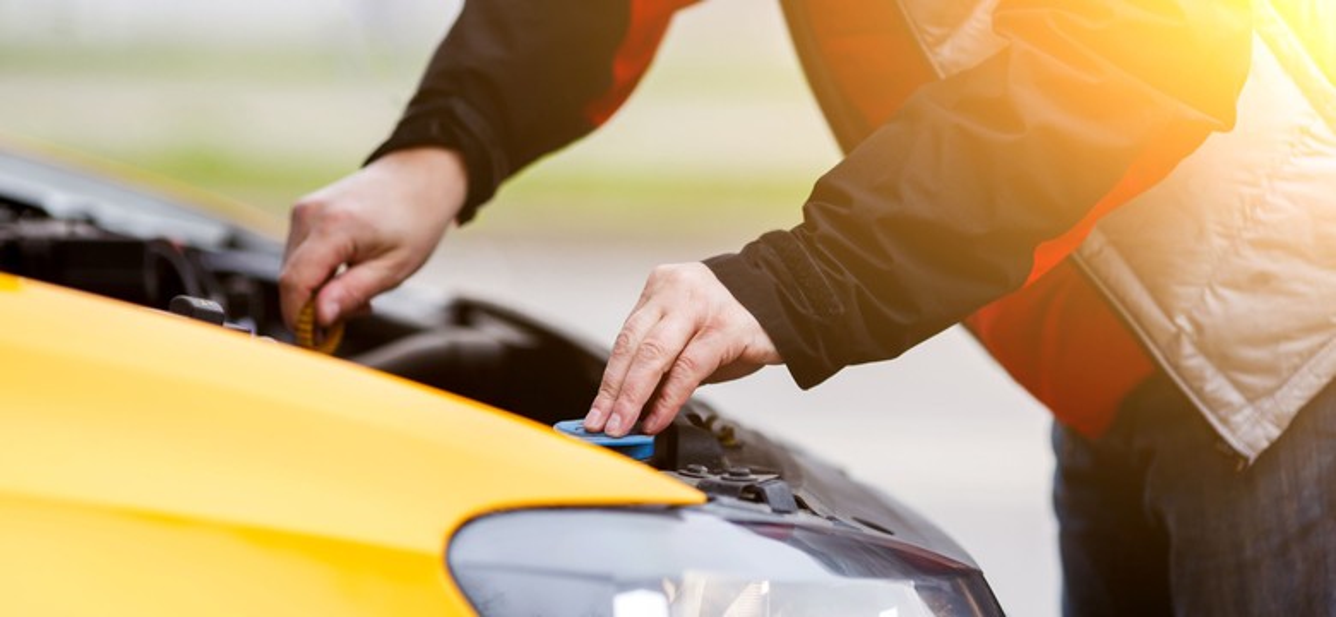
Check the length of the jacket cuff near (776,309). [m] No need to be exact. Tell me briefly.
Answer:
That's around 0.1 meters.
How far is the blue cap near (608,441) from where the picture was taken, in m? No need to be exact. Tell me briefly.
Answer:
It's roughly 1.8 meters from the lens.
